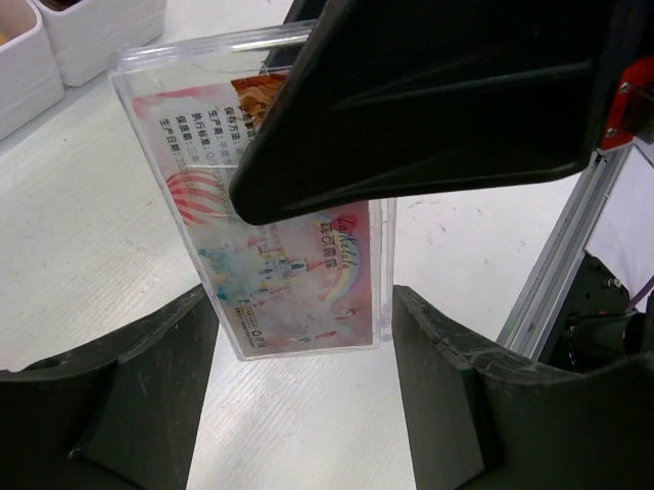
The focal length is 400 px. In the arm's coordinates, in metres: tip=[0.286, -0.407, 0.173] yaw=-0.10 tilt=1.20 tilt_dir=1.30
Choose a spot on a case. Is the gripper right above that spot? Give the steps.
Case: pixel (300, 285)
Going straight down, the gripper lands at: (304, 294)
Gap right in the picture ≈ -0.008 m
Gap up in the picture ≈ -0.001 m
Picture right, in the arm's axes = (cos(yaw), sin(yaw)) = (cos(-0.10), sin(-0.10)) = (0.995, -0.100)
Picture up, in the arm's axes = (-sin(yaw), cos(yaw)) = (0.100, 0.995)
Move = gap right × picture right + gap up × picture up = -0.008 × (0.995, -0.100) + (-0.001) × (0.100, 0.995) = (-0.008, 0.000) m
New position = tip + move = (0.286, -0.407) + (-0.008, 0.000) = (0.278, -0.407) m
Distance to move = √((-0.008)² + 0.000²) = 0.008 m
Lined up (within 0.02 m)? 0.008 < 0.02, so yes
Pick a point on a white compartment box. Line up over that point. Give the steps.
White compartment box: pixel (31, 82)
Going straight down, the gripper lands at: (304, 294)
Gap right in the picture ≈ -0.133 m
Gap up in the picture ≈ 0.132 m
Picture right, in the arm's axes = (cos(yaw), sin(yaw)) = (cos(-0.10), sin(-0.10)) = (0.995, -0.100)
Picture up, in the arm's axes = (-sin(yaw), cos(yaw)) = (0.100, 0.995)
Move = gap right × picture right + gap up × picture up = -0.133 × (0.995, -0.100) + 0.132 × (0.100, 0.995) = (-0.119, 0.145) m
New position = tip + move = (0.286, -0.407) + (-0.119, 0.145) = (0.167, -0.262) m
Distance to move = √((-0.119)² + 0.145²) = 0.188 m
Lined up before the move (within 0.02 m)? 0.188 ≥ 0.02, so no
